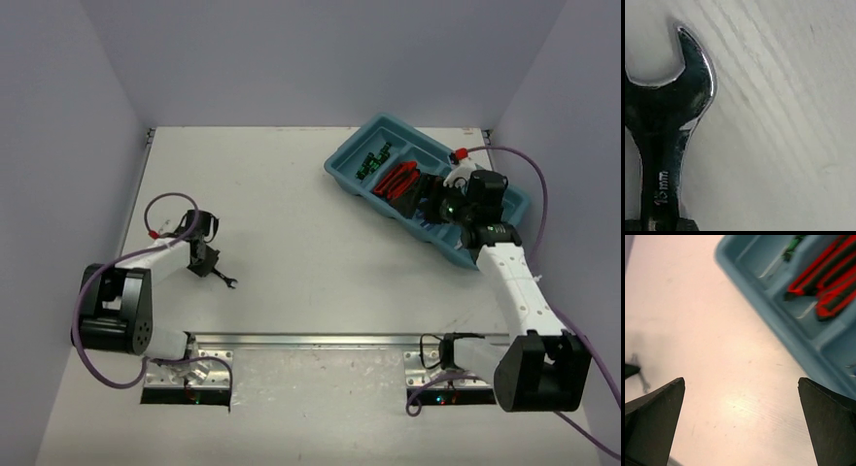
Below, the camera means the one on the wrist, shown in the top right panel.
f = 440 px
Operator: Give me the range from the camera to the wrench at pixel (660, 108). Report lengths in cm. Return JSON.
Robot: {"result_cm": 12.4}
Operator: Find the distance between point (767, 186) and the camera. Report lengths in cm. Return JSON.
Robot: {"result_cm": 15.5}
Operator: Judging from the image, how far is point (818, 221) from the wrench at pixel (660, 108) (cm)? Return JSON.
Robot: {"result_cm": 7.9}
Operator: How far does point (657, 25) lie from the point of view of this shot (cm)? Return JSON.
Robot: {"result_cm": 12.6}
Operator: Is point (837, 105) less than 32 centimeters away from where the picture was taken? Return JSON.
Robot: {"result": true}
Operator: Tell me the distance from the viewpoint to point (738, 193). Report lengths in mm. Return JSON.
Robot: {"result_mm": 152}
